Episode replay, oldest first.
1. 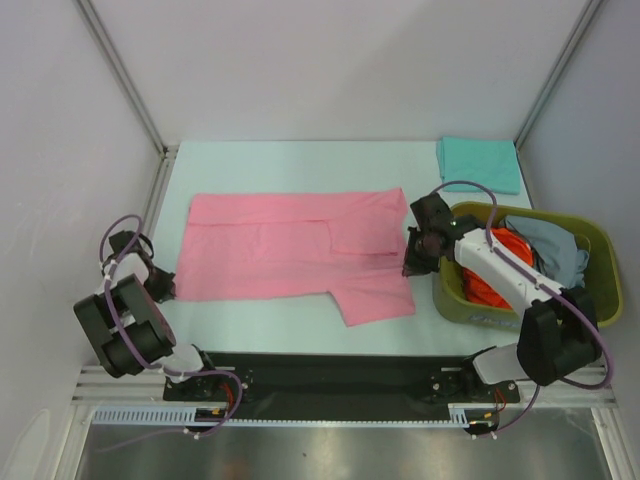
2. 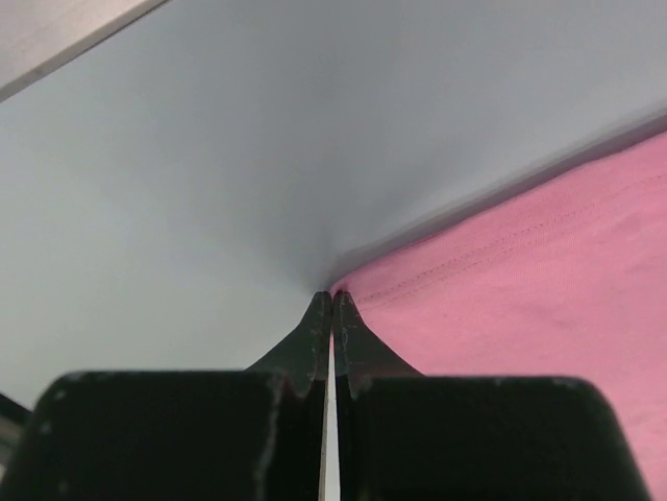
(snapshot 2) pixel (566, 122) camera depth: 13 cm
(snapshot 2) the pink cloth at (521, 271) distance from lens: 16 cm
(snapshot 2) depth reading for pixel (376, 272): 15 cm
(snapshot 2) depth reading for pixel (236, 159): 12 cm
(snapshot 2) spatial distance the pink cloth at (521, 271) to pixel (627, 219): 4 cm
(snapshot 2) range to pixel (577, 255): 16 cm
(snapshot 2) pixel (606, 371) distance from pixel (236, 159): 20 cm
